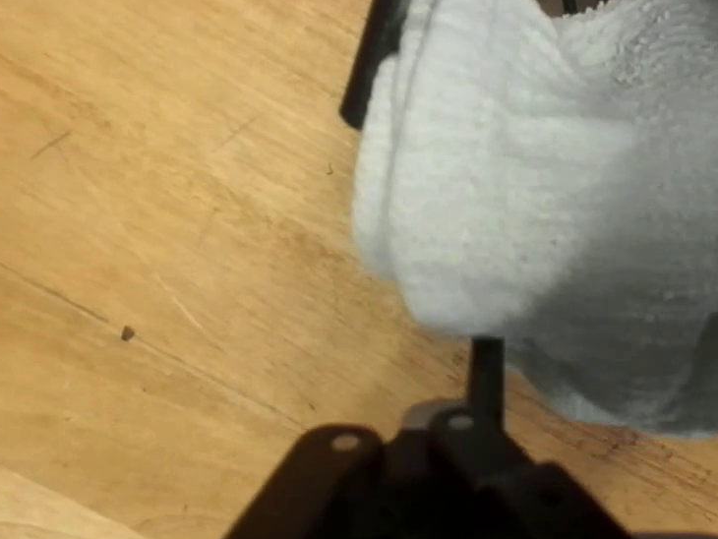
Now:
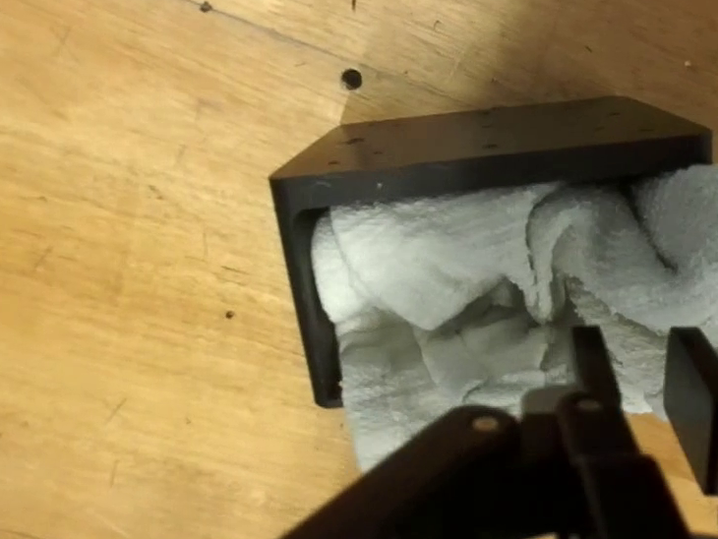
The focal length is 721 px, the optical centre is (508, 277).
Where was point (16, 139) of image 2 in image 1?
out of view
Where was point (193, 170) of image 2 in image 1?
out of view
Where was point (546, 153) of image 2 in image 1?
moved
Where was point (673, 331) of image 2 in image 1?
on the gripper
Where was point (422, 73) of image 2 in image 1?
out of view
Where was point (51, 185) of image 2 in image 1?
out of view
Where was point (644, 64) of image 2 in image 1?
out of view
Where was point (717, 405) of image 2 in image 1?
on the gripper
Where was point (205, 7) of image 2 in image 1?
out of view
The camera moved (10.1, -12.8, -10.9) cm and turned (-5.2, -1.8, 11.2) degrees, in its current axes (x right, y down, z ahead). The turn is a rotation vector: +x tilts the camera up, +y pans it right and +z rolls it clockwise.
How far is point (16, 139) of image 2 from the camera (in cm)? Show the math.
Same point in image 1: out of view, so can't triangulate
Depth by eye ≈ 33.2 cm
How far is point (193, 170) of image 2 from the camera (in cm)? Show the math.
Same point in image 1: out of view, so can't triangulate
Depth by eye ≈ 34.0 cm
